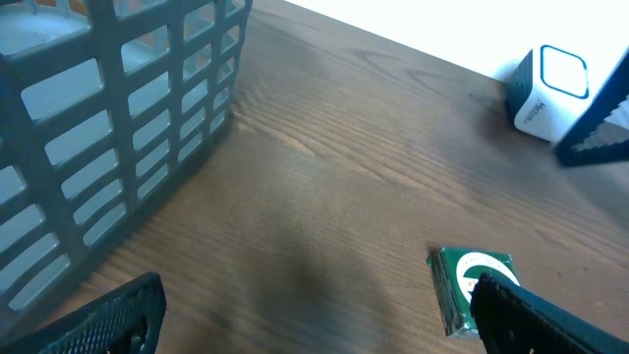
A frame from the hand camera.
For the basket at (119,67) versus the green box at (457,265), the item nearer the tool tip is the basket.
